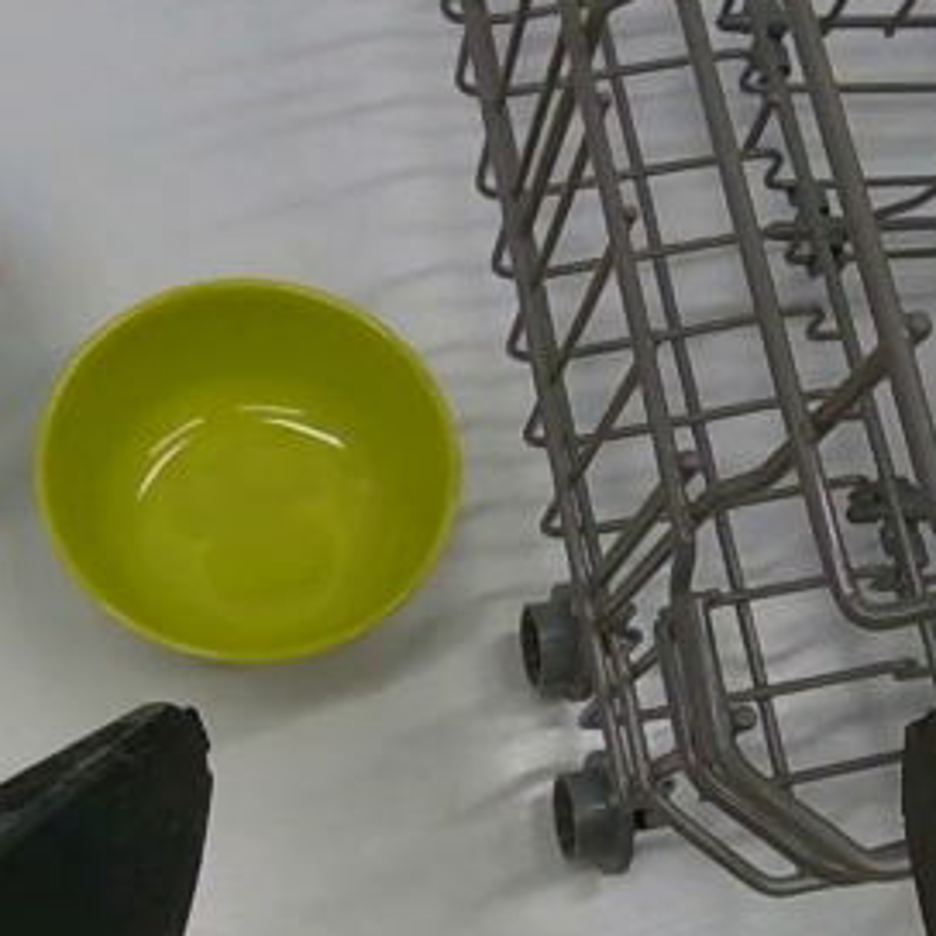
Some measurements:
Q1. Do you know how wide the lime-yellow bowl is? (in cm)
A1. around 11.3 cm

